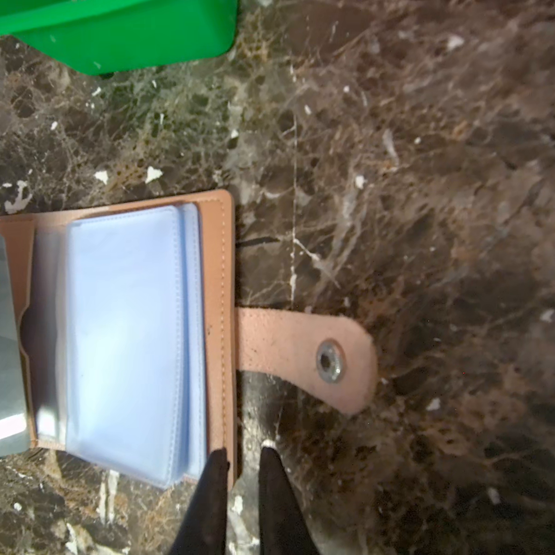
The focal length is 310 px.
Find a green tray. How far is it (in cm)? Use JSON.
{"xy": [100, 35], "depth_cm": 11.0}
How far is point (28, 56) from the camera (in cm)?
16.0
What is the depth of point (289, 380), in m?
0.110
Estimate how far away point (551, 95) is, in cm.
8.5
